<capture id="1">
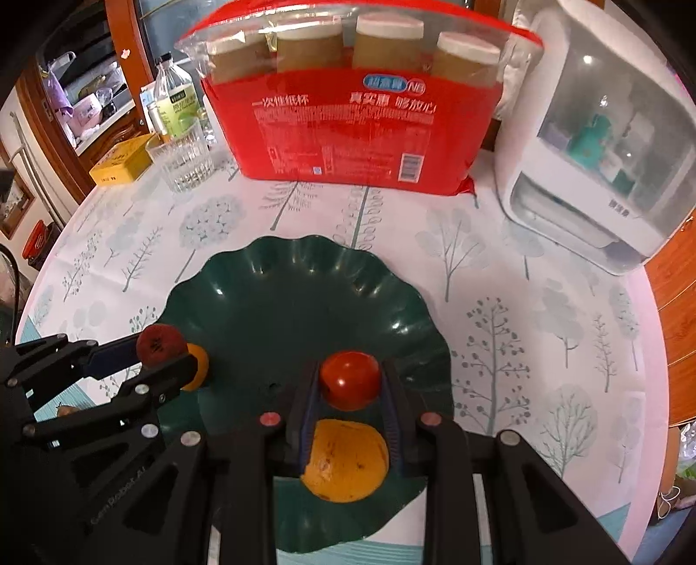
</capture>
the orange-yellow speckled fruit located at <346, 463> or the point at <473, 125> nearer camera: The orange-yellow speckled fruit located at <346, 463>
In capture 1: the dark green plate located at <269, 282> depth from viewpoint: 21.5 centimeters
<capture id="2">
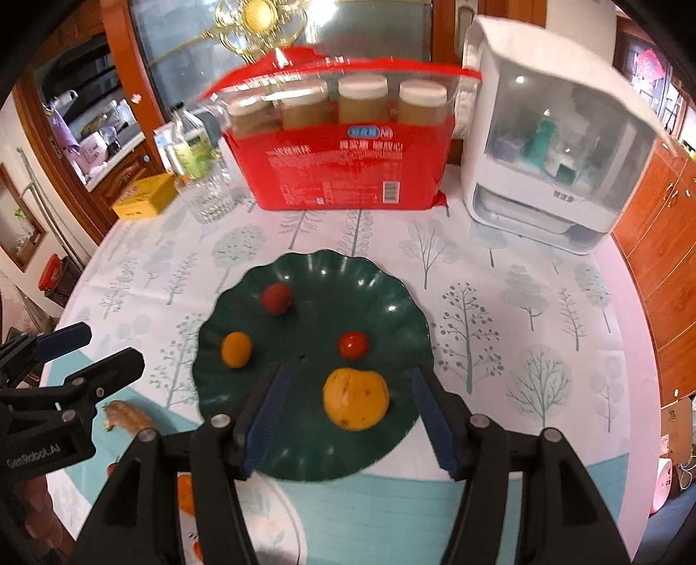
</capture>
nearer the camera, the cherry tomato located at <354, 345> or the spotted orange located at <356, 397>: The spotted orange
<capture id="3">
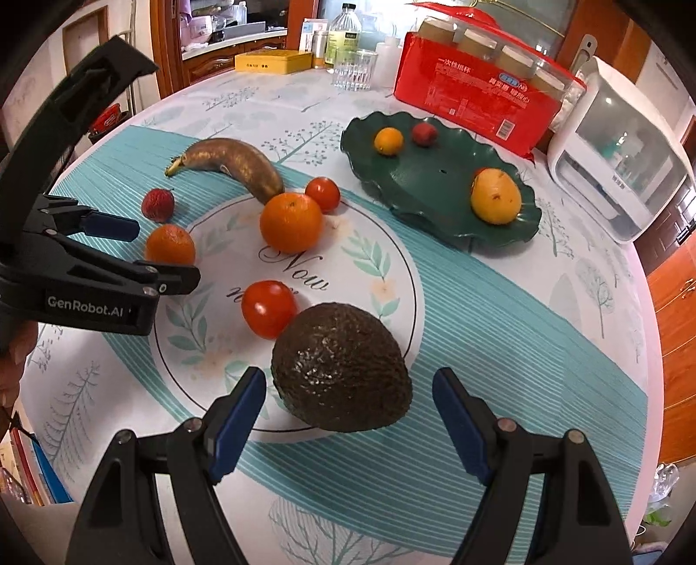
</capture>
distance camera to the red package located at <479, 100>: 31.7 centimeters
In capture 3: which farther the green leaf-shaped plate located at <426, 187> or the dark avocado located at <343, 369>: The green leaf-shaped plate
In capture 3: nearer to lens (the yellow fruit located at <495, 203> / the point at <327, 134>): The yellow fruit located at <495, 203>
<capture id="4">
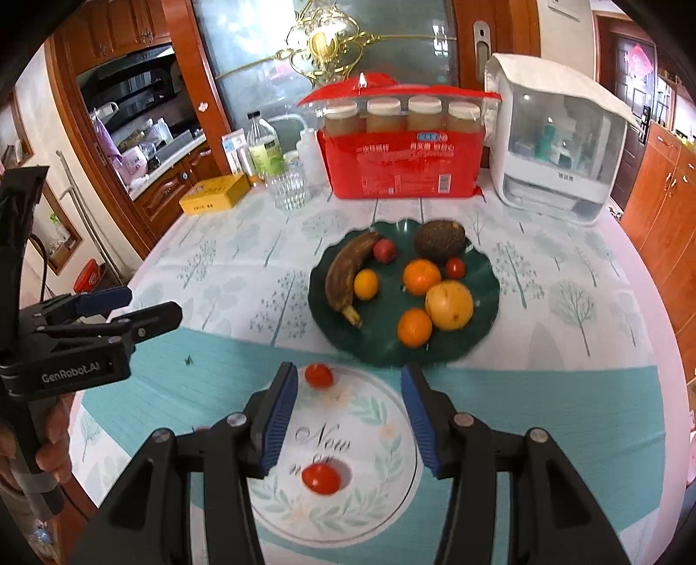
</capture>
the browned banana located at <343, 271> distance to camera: 33.0 centimeters
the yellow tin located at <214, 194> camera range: 54.2 centimeters
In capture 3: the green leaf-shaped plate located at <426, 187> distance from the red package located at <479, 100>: 27.3 centimeters
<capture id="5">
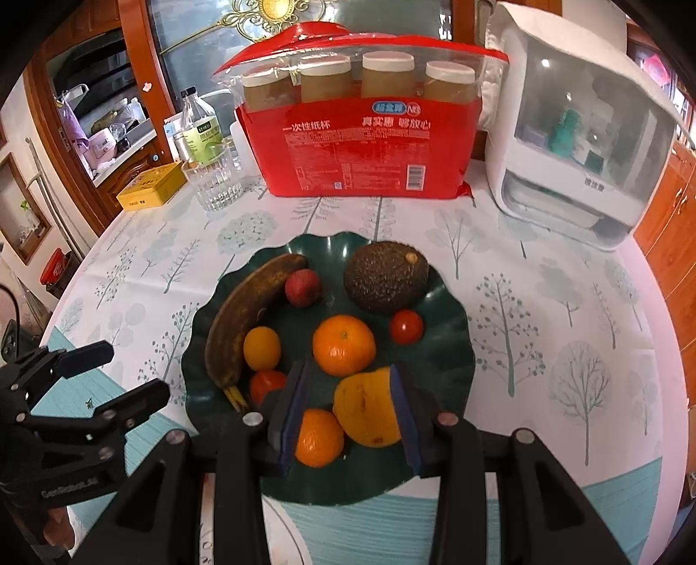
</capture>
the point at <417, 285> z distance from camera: 19.0 centimeters
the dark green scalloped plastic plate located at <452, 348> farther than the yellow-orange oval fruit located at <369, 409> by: 5.3 centimeters
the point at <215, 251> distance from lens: 31.1 centimeters
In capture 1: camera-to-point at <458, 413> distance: 17.6 centimeters
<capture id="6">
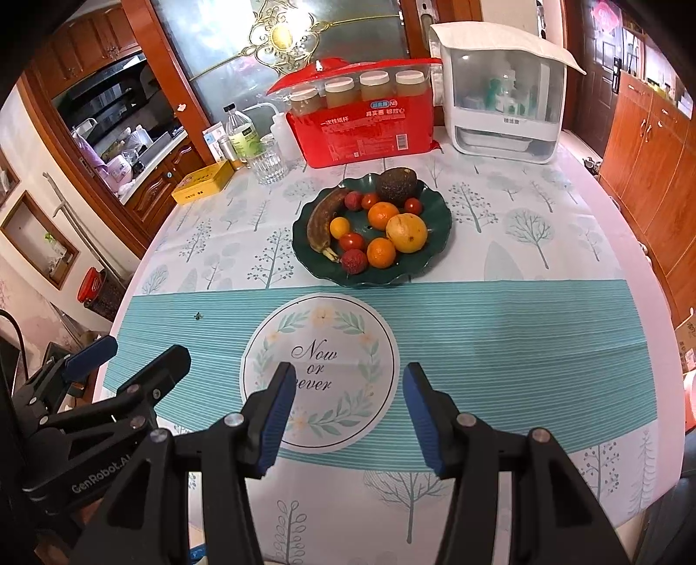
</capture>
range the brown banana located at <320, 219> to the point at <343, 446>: 31.0 centimeters
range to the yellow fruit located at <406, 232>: 32.2 centimeters
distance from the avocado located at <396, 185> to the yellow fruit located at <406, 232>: 9.9 centimeters
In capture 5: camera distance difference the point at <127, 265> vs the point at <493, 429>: 15.4 centimeters
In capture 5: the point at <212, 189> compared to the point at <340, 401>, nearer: The point at <340, 401>
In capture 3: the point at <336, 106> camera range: 33.6 centimeters
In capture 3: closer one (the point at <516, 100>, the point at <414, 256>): The point at <414, 256>
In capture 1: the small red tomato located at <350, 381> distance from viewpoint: 10.3 centimeters
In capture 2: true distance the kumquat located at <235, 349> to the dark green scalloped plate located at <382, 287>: 16.4 centimeters
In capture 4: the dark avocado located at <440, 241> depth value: 31.4 centimeters
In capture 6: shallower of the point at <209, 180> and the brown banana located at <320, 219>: The brown banana located at <320, 219>
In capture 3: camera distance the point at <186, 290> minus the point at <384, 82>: -28.4 centimeters
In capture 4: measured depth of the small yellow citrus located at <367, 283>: 32.1 centimeters
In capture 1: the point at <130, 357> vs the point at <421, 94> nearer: The point at <130, 357>
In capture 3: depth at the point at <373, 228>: 21.5 centimeters
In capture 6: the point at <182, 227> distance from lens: 56.6 centimeters
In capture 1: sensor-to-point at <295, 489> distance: 14.8 centimeters
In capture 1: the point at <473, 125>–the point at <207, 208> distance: 30.4 centimeters
